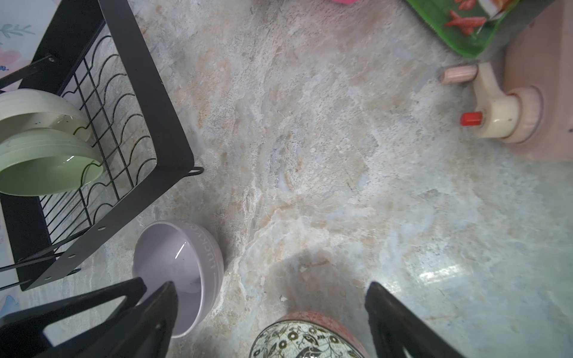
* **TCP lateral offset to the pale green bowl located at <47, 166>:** Left by 36.3 cm.
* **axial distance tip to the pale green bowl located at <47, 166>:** 22.8 cm.
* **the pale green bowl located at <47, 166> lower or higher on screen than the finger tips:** Higher.
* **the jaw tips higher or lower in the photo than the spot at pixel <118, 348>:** Higher.
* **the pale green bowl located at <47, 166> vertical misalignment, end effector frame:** Down by 3.8 cm.
